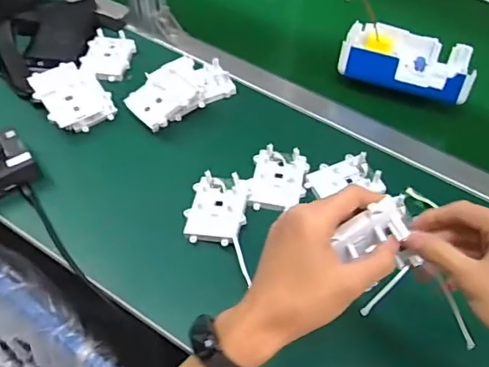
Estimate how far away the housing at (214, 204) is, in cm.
58.1
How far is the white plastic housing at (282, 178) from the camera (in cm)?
61.4
